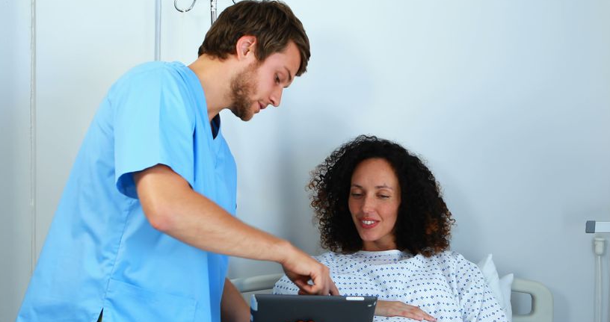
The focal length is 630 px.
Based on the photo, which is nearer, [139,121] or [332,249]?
[139,121]

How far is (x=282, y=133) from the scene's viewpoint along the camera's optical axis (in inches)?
77.2

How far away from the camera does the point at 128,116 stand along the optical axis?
107 cm

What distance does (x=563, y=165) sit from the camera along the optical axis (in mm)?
1999

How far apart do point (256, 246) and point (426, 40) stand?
3.75 feet

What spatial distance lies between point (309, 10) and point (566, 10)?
83 cm

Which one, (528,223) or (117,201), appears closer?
(117,201)

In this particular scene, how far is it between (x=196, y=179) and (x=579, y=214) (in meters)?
1.38

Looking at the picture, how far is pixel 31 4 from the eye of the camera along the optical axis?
1878 mm

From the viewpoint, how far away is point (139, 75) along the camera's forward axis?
1119 millimetres

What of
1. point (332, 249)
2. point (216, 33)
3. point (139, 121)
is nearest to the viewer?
point (139, 121)

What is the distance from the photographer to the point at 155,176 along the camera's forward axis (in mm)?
1041

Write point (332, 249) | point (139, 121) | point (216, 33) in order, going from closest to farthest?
point (139, 121)
point (216, 33)
point (332, 249)

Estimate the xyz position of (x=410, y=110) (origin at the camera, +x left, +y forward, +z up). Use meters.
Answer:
(-0.33, 1.98, 0.16)

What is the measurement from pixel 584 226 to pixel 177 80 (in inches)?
58.1

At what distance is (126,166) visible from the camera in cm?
104

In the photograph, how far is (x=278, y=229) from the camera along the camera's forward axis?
77.5 inches

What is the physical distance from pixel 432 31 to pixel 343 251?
747 millimetres

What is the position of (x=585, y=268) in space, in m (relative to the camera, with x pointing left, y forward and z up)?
(-0.92, 2.01, -0.35)

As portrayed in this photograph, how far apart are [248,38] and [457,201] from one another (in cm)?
104

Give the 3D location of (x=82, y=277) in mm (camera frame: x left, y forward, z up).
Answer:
(399, 1149, -210)

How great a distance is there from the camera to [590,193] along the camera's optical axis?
2000 millimetres
